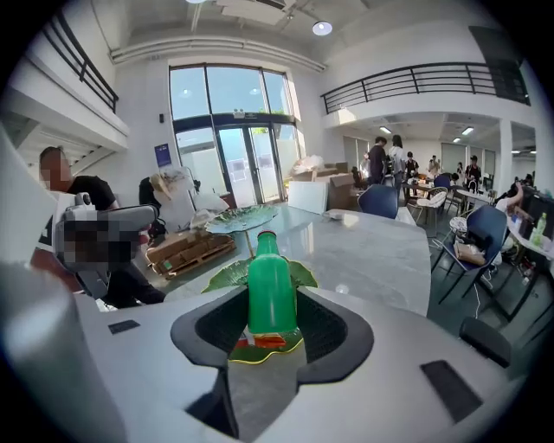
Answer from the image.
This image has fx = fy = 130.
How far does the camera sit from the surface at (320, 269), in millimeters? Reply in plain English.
Looking through the camera, the surface at (320, 269) is about 420 millimeters away.
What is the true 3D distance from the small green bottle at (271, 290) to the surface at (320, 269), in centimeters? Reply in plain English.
Taking depth into account, the small green bottle at (271, 290) and the surface at (320, 269) are 39.4 centimeters apart.
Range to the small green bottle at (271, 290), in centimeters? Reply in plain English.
The z-distance from the camera to the small green bottle at (271, 290) is 7.9 centimeters.
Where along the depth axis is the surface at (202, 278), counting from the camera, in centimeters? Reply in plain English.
In camera coordinates, the surface at (202, 278) has a depth of 46.3 centimeters.
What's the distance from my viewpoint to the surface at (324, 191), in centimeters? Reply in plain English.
The z-distance from the camera to the surface at (324, 191) is 244.2 centimeters.
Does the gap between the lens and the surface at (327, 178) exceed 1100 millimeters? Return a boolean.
True
